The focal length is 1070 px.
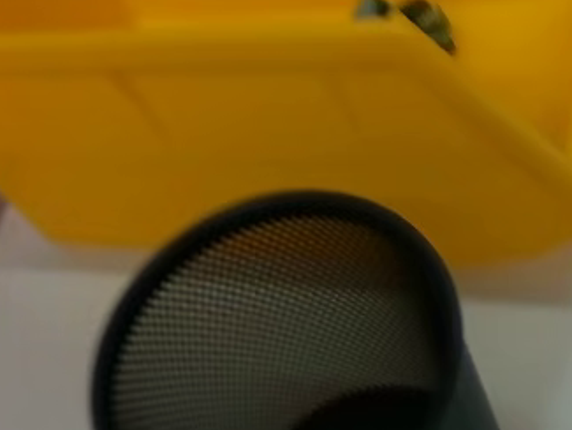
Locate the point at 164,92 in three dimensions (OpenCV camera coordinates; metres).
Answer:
(-0.033, -0.033, 0.295)

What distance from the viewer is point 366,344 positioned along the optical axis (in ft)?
0.988

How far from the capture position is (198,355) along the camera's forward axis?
273mm

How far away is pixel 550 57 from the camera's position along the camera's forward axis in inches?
15.09

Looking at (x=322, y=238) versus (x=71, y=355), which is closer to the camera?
(x=322, y=238)

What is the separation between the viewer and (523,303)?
1.086 feet

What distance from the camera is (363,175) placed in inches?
12.11

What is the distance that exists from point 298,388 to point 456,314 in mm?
103

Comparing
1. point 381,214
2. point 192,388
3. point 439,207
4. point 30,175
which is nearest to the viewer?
point 381,214

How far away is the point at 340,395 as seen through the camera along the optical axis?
12.62 inches

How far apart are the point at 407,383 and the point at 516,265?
56 mm

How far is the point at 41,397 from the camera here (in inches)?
14.62

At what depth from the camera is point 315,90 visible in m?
0.277

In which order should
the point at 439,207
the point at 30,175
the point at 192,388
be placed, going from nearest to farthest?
the point at 192,388
the point at 439,207
the point at 30,175

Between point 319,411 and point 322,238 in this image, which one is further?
point 319,411

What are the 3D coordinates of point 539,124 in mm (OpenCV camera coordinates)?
(86, -31, 368)

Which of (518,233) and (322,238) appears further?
(518,233)

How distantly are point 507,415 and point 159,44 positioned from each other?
0.475 feet

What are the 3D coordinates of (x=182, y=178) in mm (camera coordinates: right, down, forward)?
(-32, -11, 335)

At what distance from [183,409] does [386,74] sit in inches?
3.87

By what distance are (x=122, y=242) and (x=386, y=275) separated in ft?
0.507

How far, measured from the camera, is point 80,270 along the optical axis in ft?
1.313

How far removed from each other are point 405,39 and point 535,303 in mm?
117
